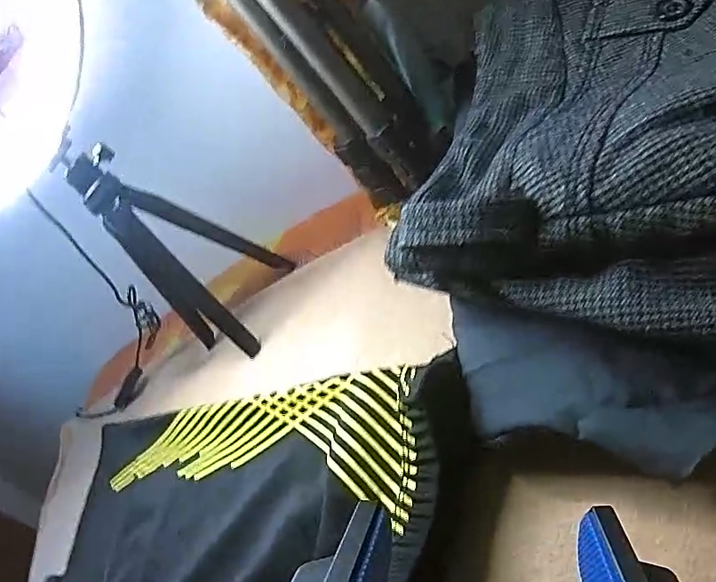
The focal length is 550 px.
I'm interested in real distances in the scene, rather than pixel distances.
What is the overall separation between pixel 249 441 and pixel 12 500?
173.6 centimetres

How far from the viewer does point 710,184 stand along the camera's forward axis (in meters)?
0.131

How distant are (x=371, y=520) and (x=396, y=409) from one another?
5.85 inches

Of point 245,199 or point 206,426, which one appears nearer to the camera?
point 206,426

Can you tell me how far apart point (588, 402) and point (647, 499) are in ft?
0.155

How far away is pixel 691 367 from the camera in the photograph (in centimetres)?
14.9

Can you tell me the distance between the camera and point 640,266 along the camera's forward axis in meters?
0.156

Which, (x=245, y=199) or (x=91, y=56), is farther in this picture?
(x=245, y=199)

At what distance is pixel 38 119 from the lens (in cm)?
36.2

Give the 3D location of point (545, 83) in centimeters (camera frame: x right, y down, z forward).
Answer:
(8.6, -10.4, 24.2)

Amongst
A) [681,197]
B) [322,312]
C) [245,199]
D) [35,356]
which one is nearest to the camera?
[681,197]

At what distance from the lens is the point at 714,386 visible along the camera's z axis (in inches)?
5.61

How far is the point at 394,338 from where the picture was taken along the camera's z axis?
12.42 inches

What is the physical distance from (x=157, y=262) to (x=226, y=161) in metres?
0.134

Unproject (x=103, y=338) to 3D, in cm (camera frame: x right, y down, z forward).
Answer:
(-37.7, 5.6, 73.7)

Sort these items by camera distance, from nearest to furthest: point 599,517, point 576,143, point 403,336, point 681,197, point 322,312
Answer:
point 599,517 < point 681,197 < point 576,143 < point 403,336 < point 322,312

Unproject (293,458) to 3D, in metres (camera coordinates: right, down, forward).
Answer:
(-0.039, 0.093, 0.298)

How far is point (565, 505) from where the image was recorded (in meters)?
0.186

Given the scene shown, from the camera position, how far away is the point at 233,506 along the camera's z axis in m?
0.312

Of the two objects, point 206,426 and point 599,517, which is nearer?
point 599,517

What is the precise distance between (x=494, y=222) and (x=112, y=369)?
67.7cm

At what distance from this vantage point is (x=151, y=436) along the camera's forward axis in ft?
1.512

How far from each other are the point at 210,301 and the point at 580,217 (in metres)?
0.309
